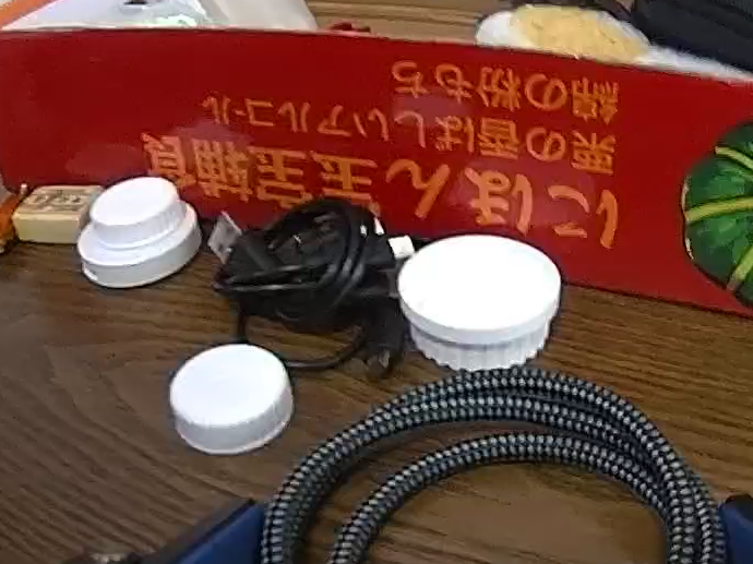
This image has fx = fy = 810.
Q1. Rotate this image 180 degrees: would the white lid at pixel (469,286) then appear higher than the small white cap at pixel (232,390)?
A1. No

Q2. Sorting the image centre and the small white cap at pixel (232,390) by x descending, which comes first, the object or the centre?
A2. The centre

Q3. If the robot visits the small white cap at pixel (232,390) first and then the white lid, which way does it travel between them, right or left?
A3. Right

Q4. If your eyes travel down the frame, which of the small white cap at pixel (232,390) or the white lid is the final one they meet?
A4. The small white cap

